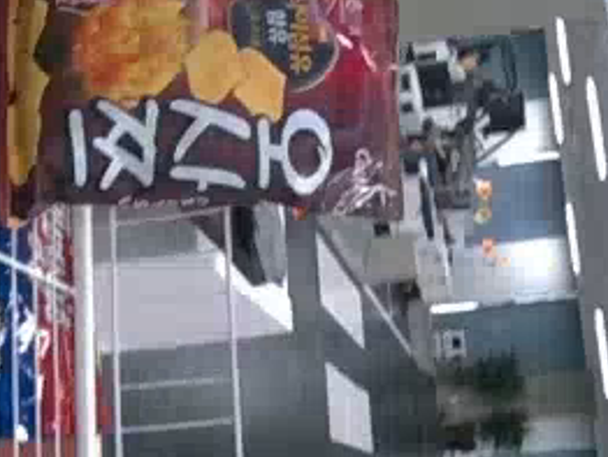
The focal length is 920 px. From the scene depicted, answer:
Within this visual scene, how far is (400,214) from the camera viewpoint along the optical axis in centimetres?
58.3

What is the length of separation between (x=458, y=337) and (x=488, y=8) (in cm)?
560.1

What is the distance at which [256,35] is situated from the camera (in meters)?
0.532

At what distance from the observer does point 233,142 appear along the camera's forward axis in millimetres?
530

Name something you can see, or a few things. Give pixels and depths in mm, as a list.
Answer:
- dark red bag (196, 96): 523 mm

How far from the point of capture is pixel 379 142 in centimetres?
56.8

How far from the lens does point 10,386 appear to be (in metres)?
0.546

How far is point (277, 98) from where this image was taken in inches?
21.15

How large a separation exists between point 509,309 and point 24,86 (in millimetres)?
7430

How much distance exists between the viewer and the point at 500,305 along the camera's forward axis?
303.07 inches

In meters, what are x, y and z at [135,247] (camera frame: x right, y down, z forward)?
(-0.346, 0.041, 1.911)

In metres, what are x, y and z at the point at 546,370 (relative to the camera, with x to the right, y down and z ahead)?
(2.014, 1.180, 7.466)

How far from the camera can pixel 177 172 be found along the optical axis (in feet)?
1.730
